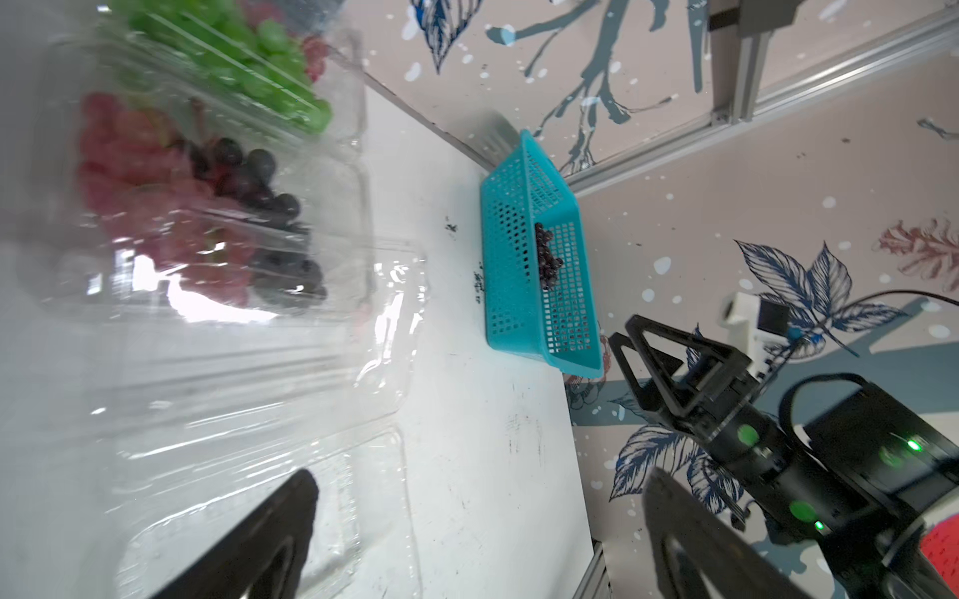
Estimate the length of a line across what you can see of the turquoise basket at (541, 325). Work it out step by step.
Actual span ≈ 31.2 cm
Edges: (515, 149), (547, 363)
Apparent span = √((547 - 515)² + (363 - 149)²) = 216 px
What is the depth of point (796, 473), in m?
0.266
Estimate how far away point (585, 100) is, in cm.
57.0
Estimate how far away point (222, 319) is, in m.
0.233
